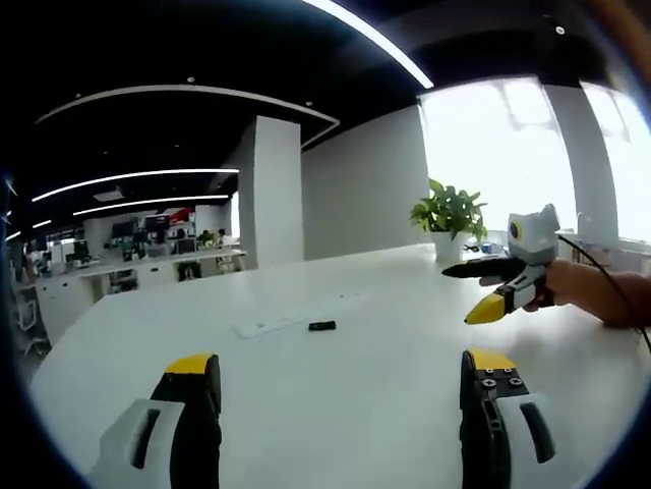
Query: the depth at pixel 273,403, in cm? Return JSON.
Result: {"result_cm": 16.1}
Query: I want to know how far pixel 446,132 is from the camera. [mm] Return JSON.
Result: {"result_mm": 2011}
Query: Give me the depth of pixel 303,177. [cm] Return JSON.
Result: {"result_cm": 372.9}
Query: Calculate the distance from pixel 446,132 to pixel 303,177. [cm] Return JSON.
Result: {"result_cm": 255.8}
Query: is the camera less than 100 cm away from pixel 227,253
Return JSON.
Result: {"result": false}
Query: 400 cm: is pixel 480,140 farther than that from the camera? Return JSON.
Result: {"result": false}
